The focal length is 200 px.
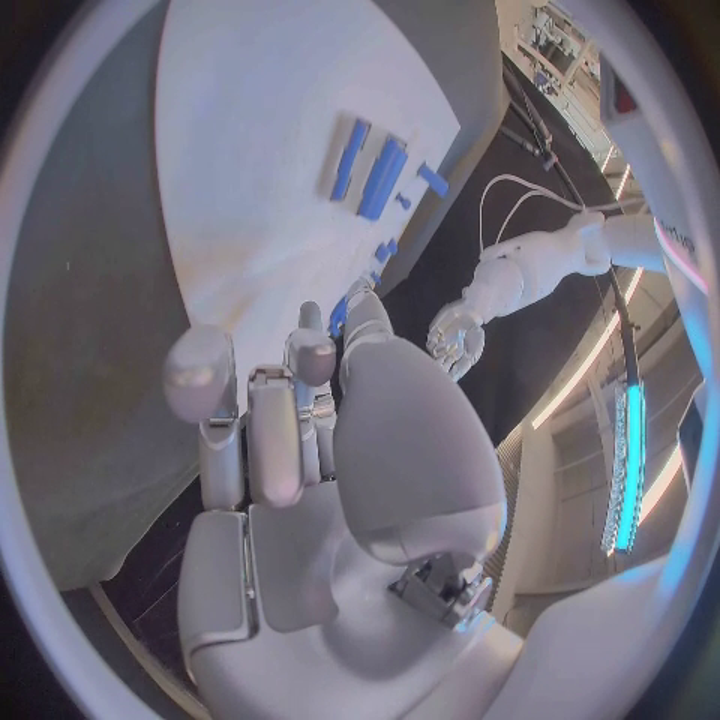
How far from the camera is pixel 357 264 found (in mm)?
297

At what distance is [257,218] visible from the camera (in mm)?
110

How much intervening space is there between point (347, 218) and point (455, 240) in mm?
658

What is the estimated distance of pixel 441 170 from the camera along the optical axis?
290 mm

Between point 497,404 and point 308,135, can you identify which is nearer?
point 308,135

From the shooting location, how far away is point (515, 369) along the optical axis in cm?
81.7

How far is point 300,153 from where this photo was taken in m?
0.100

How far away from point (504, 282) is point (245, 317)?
1.330 feet

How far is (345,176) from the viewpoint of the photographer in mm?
128

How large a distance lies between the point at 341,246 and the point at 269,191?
12.9 centimetres

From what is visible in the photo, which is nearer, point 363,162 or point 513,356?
point 363,162

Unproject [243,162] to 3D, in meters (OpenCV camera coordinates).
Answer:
(-0.057, -0.082, 0.077)

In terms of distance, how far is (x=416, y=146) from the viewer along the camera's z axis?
179 mm

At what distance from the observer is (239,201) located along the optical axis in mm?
91

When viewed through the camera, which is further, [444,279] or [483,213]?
[444,279]

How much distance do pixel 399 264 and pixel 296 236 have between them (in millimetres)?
496

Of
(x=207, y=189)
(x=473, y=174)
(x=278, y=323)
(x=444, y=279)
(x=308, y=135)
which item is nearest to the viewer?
(x=207, y=189)

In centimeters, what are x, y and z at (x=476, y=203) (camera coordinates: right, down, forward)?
(43.4, -44.0, 55.3)

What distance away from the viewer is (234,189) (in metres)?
0.084

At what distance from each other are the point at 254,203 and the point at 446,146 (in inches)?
12.37

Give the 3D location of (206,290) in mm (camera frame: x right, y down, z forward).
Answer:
(-97, -37, 111)

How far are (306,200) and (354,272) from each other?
0.597ft

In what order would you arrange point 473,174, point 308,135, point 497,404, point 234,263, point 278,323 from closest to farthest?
point 308,135 < point 234,263 < point 278,323 < point 473,174 < point 497,404
